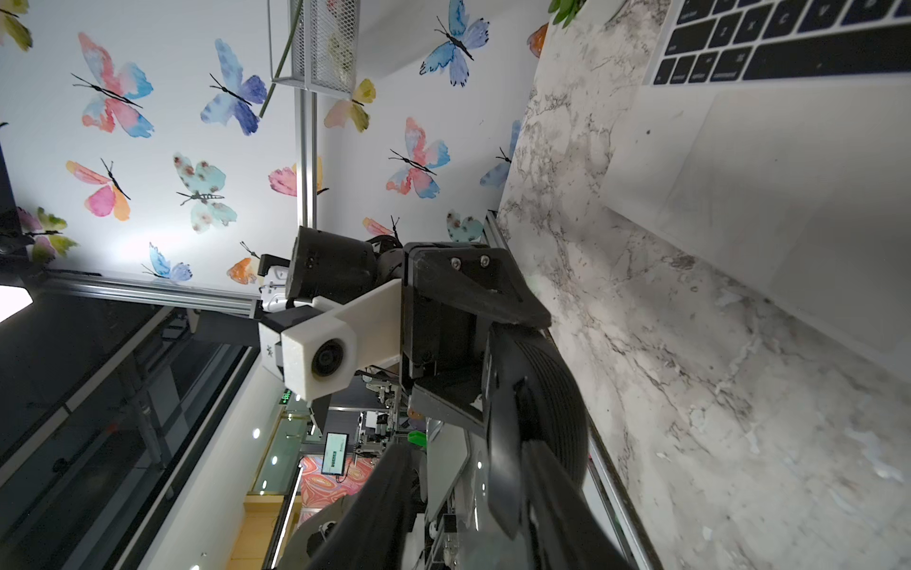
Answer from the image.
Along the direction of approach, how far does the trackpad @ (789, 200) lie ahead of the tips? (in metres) Looks like 0.10 m.
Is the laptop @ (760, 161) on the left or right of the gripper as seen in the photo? Right, that's it.
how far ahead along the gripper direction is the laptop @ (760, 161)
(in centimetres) It's 12 cm.
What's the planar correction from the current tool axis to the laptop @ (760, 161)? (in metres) The alignment correction needed for the laptop @ (760, 161) in the end effector's frame is 0.16 m right and 0.07 m up.
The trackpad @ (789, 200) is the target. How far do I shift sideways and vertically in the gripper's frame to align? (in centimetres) The gripper should go 16 cm right and 5 cm up.
